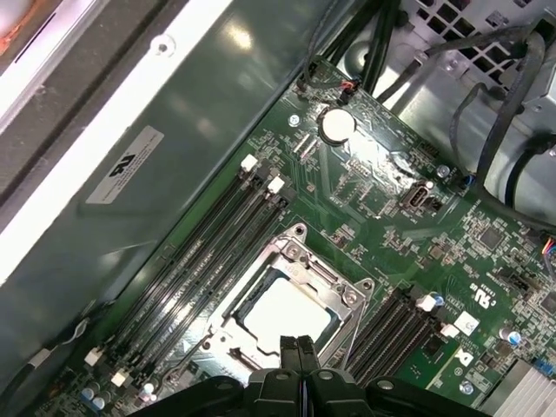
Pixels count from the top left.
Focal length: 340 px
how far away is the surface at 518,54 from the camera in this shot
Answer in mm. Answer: 196 millimetres.
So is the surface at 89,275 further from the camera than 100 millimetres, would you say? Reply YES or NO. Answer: YES.
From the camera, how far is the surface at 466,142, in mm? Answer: 233 millimetres.
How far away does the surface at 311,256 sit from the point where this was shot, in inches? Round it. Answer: 8 inches.
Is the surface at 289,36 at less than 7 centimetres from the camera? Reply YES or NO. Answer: NO.
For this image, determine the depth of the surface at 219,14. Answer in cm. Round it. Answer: 7 centimetres.
